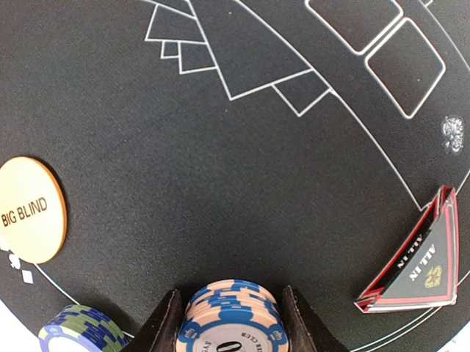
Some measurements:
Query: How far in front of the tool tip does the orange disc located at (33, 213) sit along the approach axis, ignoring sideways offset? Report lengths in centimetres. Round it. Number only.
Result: 1
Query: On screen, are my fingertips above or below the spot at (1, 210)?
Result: below
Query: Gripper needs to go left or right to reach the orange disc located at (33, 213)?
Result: left
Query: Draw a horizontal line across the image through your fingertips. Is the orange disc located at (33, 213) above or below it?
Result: above
